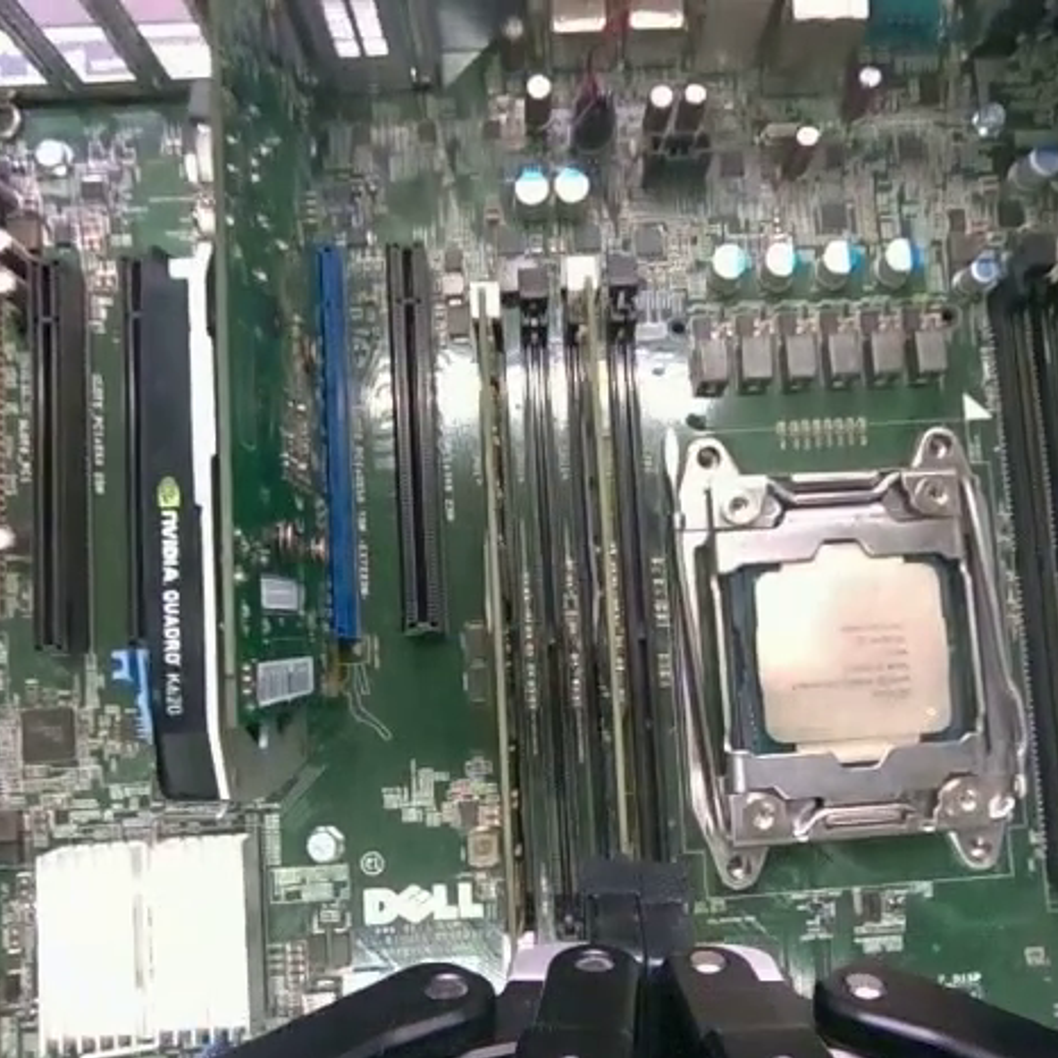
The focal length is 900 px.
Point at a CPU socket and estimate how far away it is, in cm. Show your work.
Position in the image: (843, 675)
Opposite edges: (832, 472), (860, 837)
Apparent size = √((860 - 832)² + (837 - 472)²) = 366 px
True size ≈ 8.3 cm
Distance = focal length · true size / apparent size = 900 · 8.3 / 366 = 20.4 cm
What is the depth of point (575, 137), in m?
0.216
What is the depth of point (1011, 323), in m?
0.214
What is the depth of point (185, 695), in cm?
13.6
